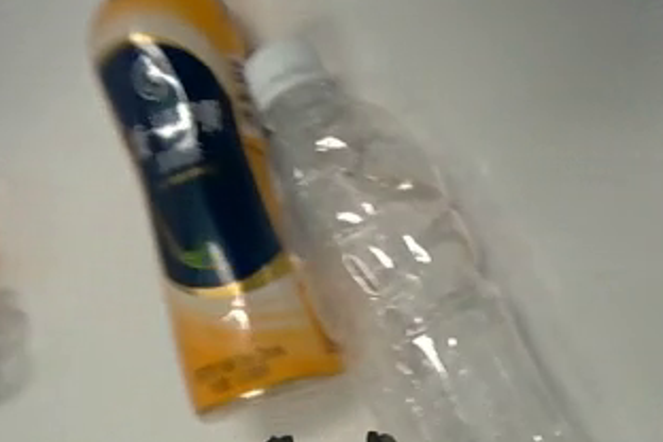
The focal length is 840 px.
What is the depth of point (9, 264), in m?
0.474
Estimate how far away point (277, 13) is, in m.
0.362
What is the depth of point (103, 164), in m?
0.426
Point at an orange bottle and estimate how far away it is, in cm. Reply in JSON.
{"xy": [168, 41], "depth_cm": 32.8}
